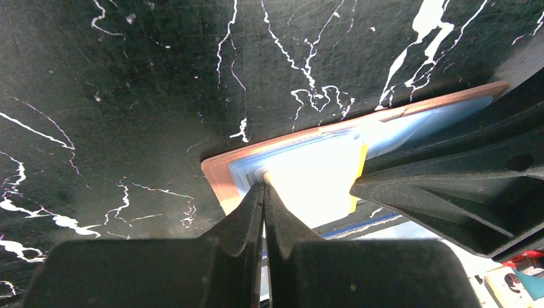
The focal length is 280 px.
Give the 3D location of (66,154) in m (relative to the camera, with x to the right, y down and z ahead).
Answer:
(-0.073, -0.001, 0.100)

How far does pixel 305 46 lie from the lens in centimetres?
9.1

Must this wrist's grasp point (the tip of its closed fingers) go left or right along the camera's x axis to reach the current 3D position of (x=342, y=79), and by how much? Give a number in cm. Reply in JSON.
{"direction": "right", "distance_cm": 3.2}

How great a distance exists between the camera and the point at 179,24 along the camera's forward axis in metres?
0.07

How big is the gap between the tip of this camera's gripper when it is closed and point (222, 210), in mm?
44

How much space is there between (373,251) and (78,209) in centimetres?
14.3

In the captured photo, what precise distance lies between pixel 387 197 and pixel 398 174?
0.059 feet

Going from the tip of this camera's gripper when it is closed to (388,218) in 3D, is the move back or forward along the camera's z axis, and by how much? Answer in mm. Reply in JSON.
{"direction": "forward", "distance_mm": 191}

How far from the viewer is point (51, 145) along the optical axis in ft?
0.31

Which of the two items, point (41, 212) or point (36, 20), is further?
point (41, 212)

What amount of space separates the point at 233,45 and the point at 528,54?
14.6 centimetres

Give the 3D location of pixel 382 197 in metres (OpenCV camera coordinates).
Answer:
(0.067, 0.024, 0.160)

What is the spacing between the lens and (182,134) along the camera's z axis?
0.358ft

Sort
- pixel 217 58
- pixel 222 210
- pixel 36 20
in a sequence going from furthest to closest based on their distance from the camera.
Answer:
pixel 222 210 > pixel 217 58 > pixel 36 20

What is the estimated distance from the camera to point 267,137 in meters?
0.13

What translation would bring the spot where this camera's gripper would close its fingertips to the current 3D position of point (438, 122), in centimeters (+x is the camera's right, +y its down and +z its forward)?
(9.6, -3.6, 0.1)

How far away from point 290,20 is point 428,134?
11.7 centimetres

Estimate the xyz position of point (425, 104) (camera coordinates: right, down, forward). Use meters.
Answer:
(0.079, -0.026, 0.138)

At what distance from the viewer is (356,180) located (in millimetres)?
167

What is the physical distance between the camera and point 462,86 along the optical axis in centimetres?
14.0

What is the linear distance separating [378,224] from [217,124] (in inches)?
11.97

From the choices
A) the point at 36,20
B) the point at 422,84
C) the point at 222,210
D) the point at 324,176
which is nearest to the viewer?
the point at 36,20

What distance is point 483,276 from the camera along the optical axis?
244.9cm

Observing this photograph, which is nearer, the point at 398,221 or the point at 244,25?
the point at 244,25

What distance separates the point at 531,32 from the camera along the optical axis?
119mm
